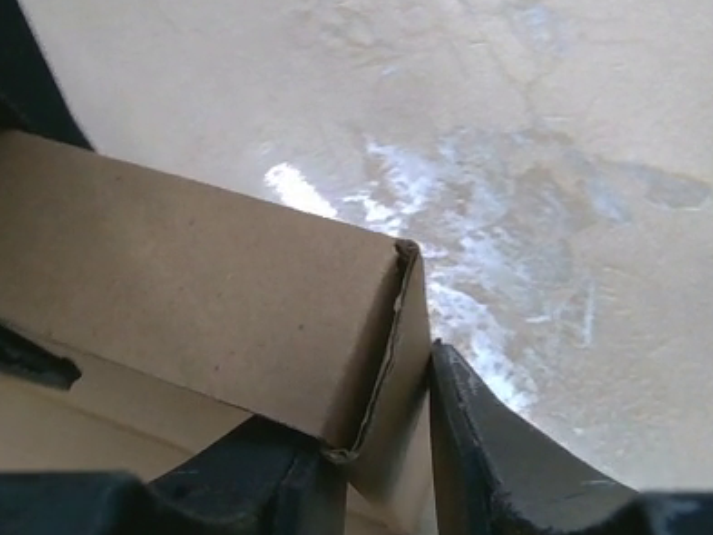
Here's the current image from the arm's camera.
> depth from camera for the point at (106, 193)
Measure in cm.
10.7 centimeters
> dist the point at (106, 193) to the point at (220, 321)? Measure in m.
0.028 meters
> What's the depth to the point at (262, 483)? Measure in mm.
77 millimeters
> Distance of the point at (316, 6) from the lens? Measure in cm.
27.6 centimeters
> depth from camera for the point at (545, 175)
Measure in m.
0.239 meters
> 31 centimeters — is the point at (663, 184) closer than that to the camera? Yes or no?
yes
